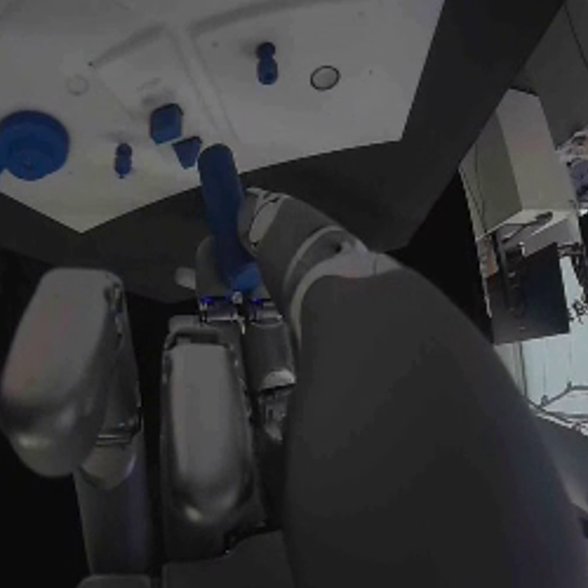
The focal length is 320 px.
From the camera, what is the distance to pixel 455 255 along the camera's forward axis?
1.380m

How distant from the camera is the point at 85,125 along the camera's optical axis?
20.5 cm

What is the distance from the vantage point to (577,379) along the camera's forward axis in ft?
8.417

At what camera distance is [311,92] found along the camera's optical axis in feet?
0.767

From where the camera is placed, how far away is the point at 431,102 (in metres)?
0.264

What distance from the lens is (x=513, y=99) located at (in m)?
1.257

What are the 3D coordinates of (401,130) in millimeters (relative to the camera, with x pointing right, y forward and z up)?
(107, 301, 137)

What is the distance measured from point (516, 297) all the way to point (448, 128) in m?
1.594

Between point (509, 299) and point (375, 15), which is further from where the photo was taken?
point (509, 299)

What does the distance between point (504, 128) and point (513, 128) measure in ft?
0.233

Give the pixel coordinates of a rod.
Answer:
(219, 201)

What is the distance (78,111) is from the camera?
19.0 centimetres

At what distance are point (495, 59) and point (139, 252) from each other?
473 millimetres

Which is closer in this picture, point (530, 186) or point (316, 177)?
point (316, 177)

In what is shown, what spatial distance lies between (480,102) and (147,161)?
1.062 feet

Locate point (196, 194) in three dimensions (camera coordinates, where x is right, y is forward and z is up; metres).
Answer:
(-0.109, 0.342, 0.090)

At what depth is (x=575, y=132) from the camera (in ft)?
2.373

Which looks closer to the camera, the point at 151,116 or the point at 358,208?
the point at 151,116
